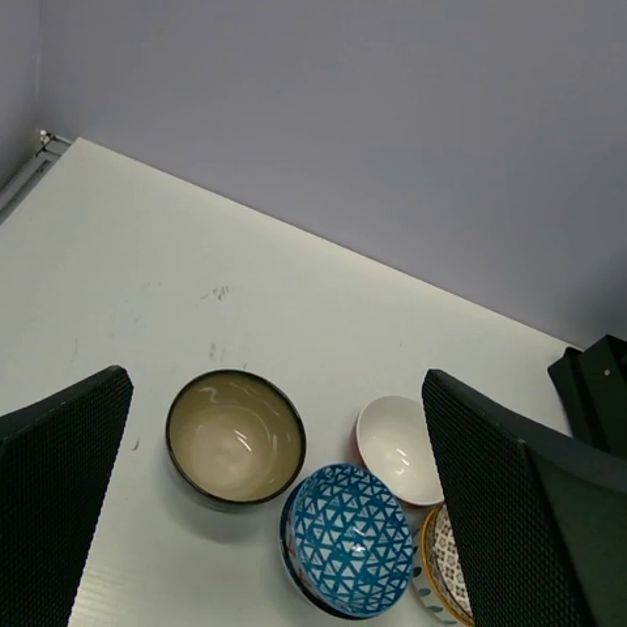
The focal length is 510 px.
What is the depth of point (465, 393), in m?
0.12
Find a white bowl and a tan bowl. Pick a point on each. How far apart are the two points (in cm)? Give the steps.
White bowl: at (391, 430), depth ≈ 55.0 cm
Tan bowl: at (234, 430), depth ≈ 48.3 cm
Offset in the image plane ≈ 16.1 cm
Depth offset = 55.0 - 48.3 = 6.7 cm
Straight-line distance = √(offset in the image plane² + depth offset²) = √(16.1² + 6.7²) = 17.4 cm
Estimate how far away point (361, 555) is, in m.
0.45
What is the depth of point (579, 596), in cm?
6.7
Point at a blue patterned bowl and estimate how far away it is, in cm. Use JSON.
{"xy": [350, 538], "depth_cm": 45.9}
